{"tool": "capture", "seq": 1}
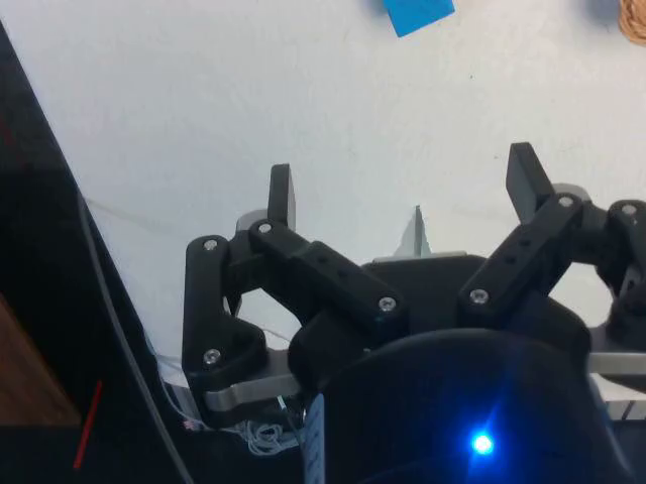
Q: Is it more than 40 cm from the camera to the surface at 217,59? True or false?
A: True
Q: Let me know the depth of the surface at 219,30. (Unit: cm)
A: 55.6
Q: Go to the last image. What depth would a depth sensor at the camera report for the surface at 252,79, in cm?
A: 59.0
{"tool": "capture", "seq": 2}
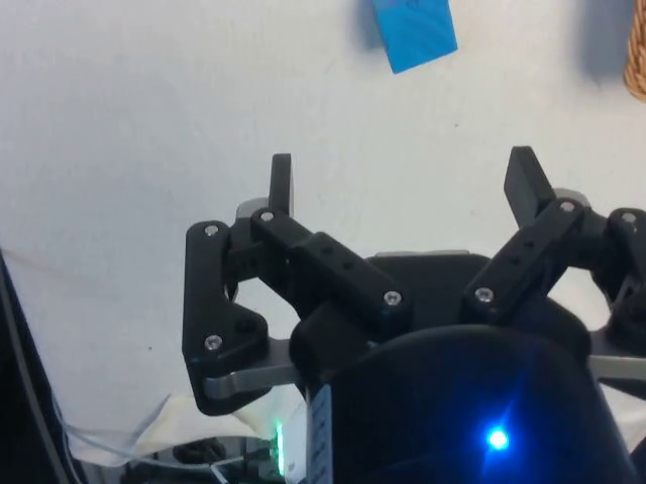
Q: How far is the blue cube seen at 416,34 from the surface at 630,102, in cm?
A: 23.0
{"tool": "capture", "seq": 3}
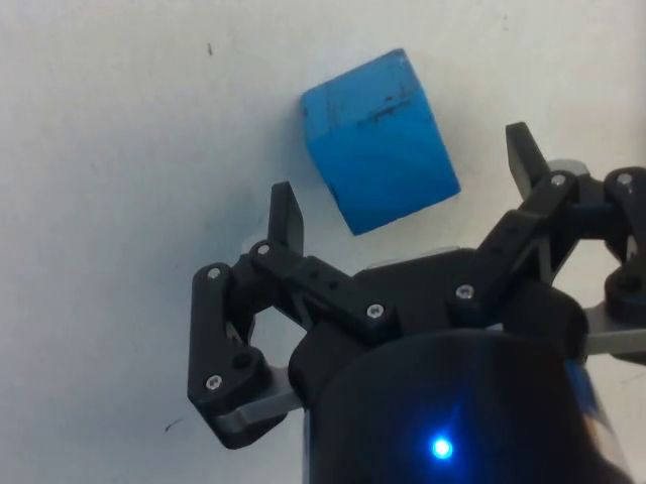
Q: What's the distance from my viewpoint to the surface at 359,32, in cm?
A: 26.2
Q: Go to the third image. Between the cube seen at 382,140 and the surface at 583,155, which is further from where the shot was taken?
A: surface at 583,155
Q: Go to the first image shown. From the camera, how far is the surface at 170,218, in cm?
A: 72.2
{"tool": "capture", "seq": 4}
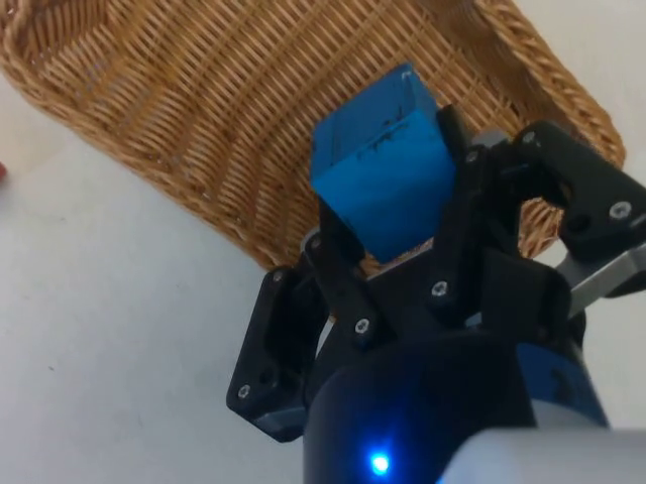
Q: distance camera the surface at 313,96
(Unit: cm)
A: 35.2
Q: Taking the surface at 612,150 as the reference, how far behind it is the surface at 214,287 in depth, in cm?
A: 11.0
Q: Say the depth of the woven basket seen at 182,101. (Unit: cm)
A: 34.4
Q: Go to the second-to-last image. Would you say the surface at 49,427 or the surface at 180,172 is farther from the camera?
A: surface at 49,427
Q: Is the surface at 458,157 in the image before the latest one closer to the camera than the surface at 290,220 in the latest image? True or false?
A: True
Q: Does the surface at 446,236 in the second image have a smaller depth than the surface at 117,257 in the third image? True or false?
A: False
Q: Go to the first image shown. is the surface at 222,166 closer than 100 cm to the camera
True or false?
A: True
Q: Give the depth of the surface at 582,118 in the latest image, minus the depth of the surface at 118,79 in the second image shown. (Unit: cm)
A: -17.6
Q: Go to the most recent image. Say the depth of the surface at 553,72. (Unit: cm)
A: 30.4
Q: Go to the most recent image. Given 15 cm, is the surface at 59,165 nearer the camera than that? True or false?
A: False
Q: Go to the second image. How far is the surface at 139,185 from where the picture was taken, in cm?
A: 56.1
